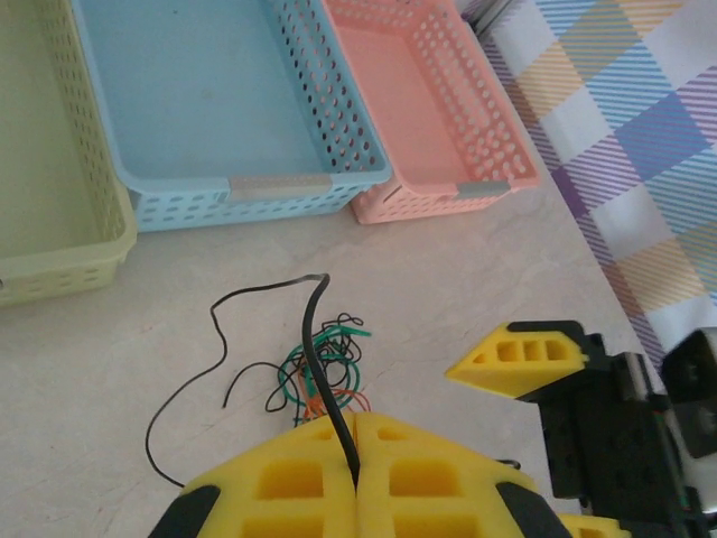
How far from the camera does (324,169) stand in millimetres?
435

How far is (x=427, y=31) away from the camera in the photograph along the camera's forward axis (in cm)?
56.4

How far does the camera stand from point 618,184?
65.6 centimetres

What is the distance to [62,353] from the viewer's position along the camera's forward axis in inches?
10.84

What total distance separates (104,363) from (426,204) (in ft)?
0.997

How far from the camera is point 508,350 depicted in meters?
0.218

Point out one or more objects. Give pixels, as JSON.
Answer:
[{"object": "black cable", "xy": [308, 325]}]

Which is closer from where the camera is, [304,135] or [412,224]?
[304,135]

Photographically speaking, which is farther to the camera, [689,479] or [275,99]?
[275,99]

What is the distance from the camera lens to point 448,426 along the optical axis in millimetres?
395

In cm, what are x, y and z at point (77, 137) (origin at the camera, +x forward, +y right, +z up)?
(31.4, -19.8, 9.6)

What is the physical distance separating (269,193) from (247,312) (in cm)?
9.9

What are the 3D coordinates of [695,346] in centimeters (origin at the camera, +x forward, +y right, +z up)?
(17.7, 13.9, -3.1)

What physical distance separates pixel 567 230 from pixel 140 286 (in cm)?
55.4

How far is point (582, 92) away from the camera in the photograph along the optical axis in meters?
0.672

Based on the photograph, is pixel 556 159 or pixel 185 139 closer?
pixel 185 139

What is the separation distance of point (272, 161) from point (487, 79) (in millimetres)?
282

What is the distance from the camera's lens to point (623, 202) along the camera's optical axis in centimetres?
65.5
